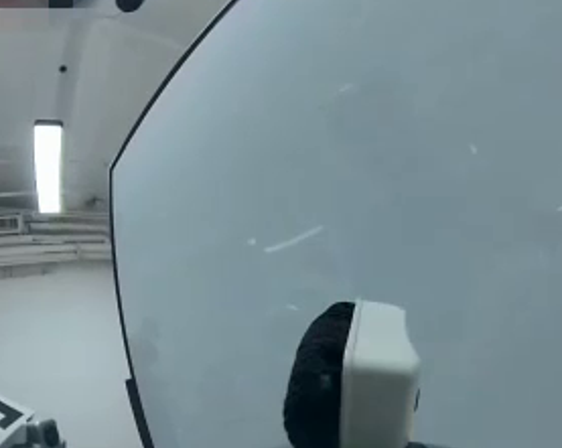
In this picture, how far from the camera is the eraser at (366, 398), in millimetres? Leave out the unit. 71
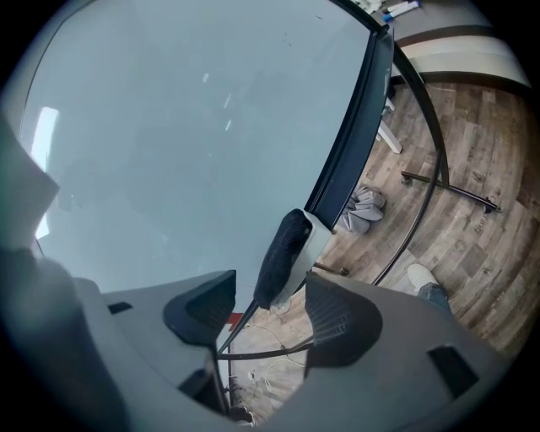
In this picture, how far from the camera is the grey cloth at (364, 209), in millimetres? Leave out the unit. 736
